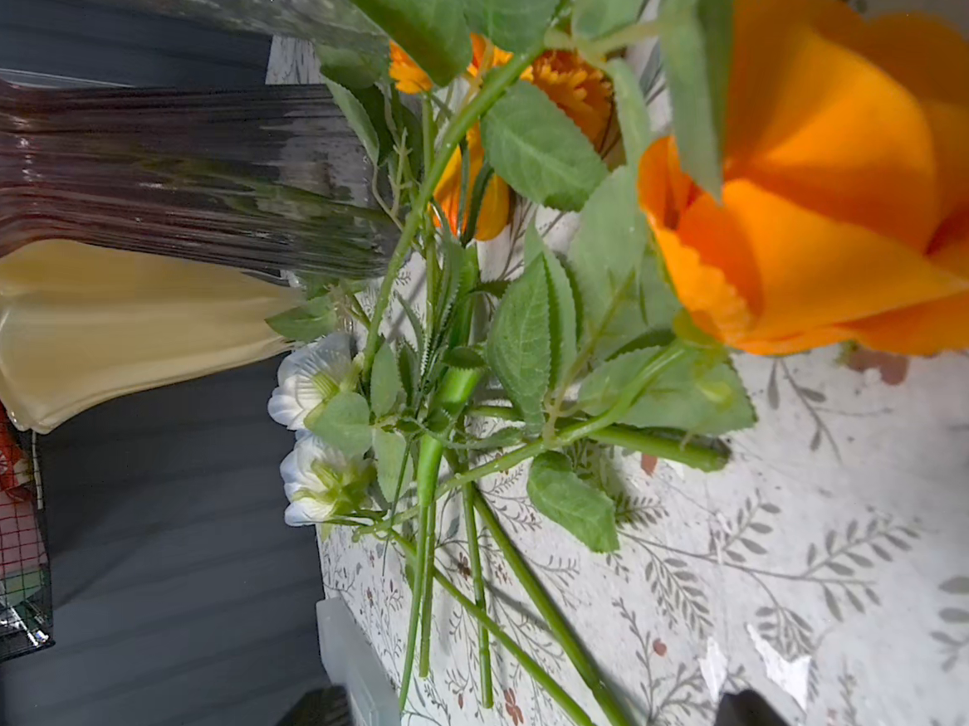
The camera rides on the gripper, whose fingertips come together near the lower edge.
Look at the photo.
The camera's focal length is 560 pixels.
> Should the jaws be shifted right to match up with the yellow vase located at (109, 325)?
no
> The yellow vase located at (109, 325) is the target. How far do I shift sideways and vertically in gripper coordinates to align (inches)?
It's 11.7 inches left and 1.7 inches down.
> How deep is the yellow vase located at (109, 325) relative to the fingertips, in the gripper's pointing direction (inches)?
Something like 11.8 inches.
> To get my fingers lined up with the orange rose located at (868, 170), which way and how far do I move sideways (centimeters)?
Should be 4.4 centimeters right.
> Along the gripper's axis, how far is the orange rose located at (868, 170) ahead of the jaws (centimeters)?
Roughly 1.8 centimeters.
